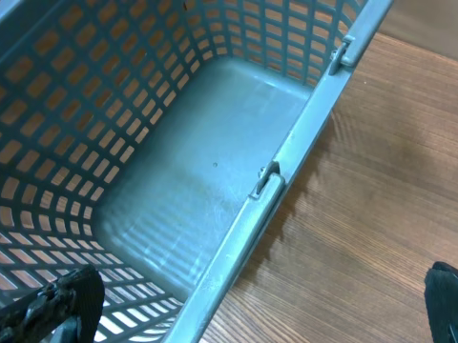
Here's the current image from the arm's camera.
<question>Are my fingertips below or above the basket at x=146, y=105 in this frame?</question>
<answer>below</answer>
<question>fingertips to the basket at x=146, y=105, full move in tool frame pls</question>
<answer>left by 17.3 centimetres, down by 3.8 centimetres and forward by 37.5 centimetres</answer>
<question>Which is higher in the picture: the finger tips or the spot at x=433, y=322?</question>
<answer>the finger tips</answer>
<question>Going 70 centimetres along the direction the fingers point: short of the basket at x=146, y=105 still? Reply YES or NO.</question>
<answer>NO</answer>
